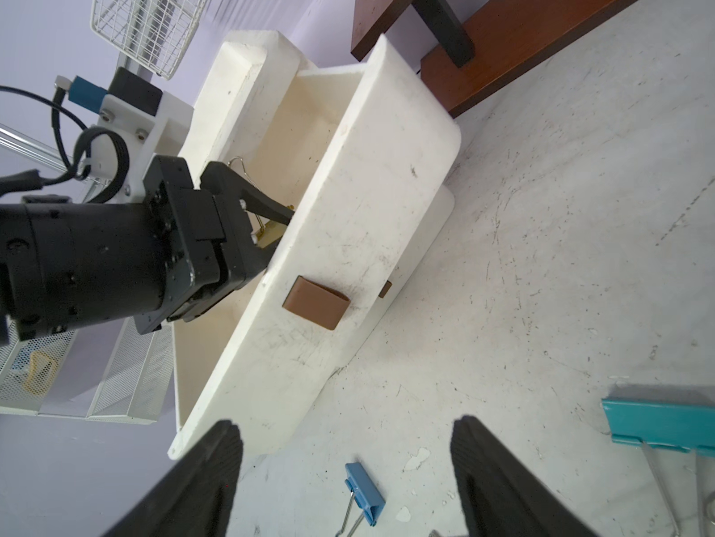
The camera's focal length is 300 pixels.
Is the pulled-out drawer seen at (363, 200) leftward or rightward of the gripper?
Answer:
For the pulled-out drawer seen at (363, 200), it's right.
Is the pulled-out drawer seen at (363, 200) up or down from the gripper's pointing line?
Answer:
It's up in the gripper's frame.
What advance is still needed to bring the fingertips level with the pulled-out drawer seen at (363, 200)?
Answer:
0.105 m ahead.
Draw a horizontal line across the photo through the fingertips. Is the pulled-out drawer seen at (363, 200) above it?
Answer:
Yes.
